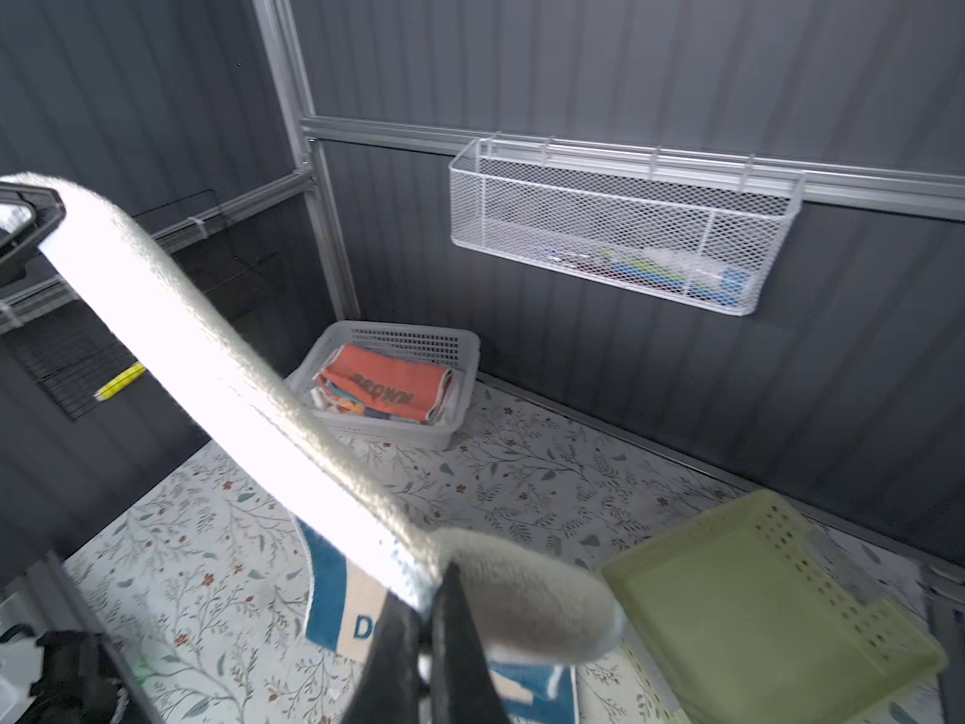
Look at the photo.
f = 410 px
Before I do anything, I need to know how wide the orange towel is. Use meters. About 0.116 m
I'm about to grab the white basket located at (644,227). How wide is it, in meters? About 0.158 m
How long is the orange towel in reality, in meters? About 0.259 m
Measure the white basket located at (644,227) for me, longest side. Use meters. About 0.384 m
Find which of the green basket located at (772,637) and the orange towel lies farther from the camera. The orange towel
How far is the white basket located at (644,227) from where the picture was taken, in meters? About 0.475 m
